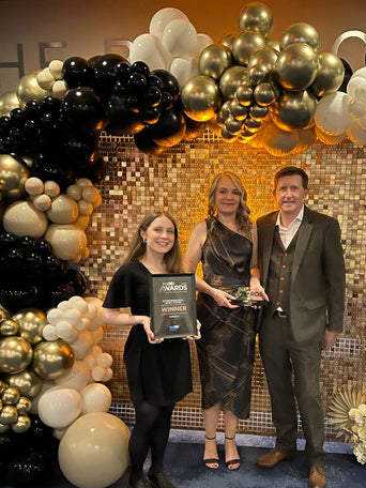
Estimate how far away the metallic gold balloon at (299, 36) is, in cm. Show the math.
Endpoints: (281, 38), (319, 38)
Actual size: about 22.7 cm
Size in pixels = 319 - 281 = 38 px
Focal length: about 420 px
Distance from the camera = focal length * actual size / size in pixels = 420 * 22.7 / 38 = 250.9 cm
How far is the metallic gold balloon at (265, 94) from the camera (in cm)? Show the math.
Endpoints: (253, 94), (278, 94)
Actual size: about 14.5 cm
Size in pixels = 278 - 253 = 25 px
Distance from the camera = focal length * actual size / size in pixels = 420 * 14.5 / 25 = 243.6 cm
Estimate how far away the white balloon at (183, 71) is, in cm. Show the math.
Endpoints: (180, 57), (180, 87)
Actual size: about 19.6 cm
Size in pixels = 87 - 57 = 30 px
Distance from the camera = focal length * actual size / size in pixels = 420 * 19.6 / 30 = 274.4 cm
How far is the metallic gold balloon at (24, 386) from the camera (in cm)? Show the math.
Endpoints: (8, 376), (36, 396)
Actual size: about 22.5 cm
Size in pixels = sqrt((36 - 8)^2 + (396 - 376)^2) = 34 px
Distance from the camera = focal length * actual size / size in pixels = 420 * 22.5 / 34 = 277.9 cm
